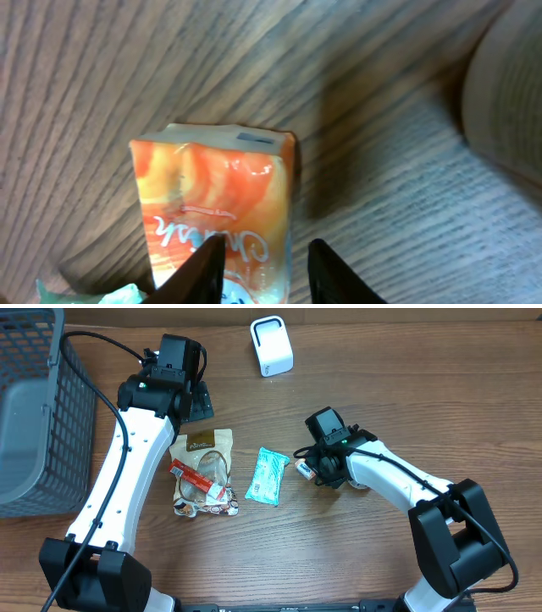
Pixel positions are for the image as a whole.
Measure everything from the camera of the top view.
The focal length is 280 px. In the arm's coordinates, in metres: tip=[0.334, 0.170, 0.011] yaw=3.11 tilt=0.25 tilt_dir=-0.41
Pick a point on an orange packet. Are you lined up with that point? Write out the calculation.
Orange packet: pixel (216, 194)
Spot straight below the gripper: (267, 251)
Offset right in the picture ≈ -0.017 m
Offset up in the picture ≈ 0.021 m
Picture right, in the arm's axes = (cos(yaw), sin(yaw)) = (cos(3.11), sin(3.11)) = (-1.000, 0.032)
Picture up, in the arm's axes = (-sin(yaw), cos(yaw)) = (-0.032, -1.000)
Move = offset right × picture right + offset up × picture up = -0.017 × (-1.000, 0.032) + 0.021 × (-0.032, -1.000) = (0.016, -0.022) m
Target = tip + move = (0.334, 0.170) + (0.016, -0.022) = (0.350, 0.148) m
Length of the move = √(0.016² + (-0.022)²) = 0.027 m
Lined up (within 0.02 m)? 0.027 ≥ 0.02, so no
